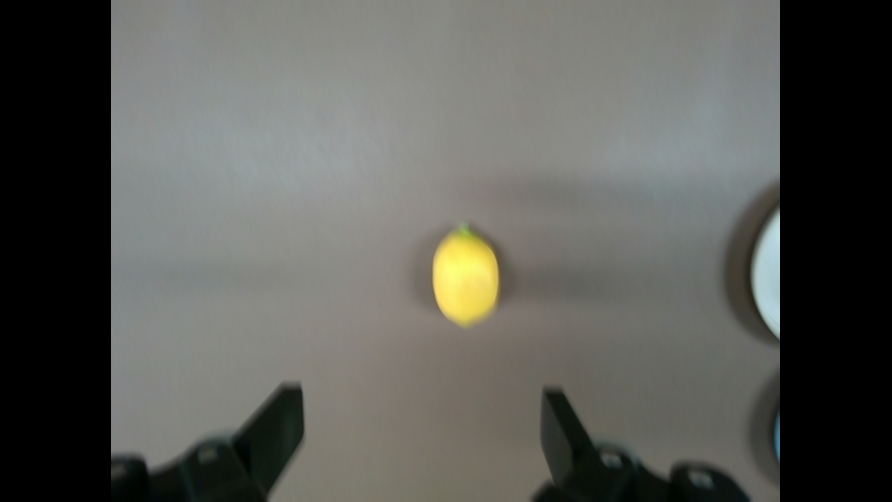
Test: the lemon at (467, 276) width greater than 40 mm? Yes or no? yes
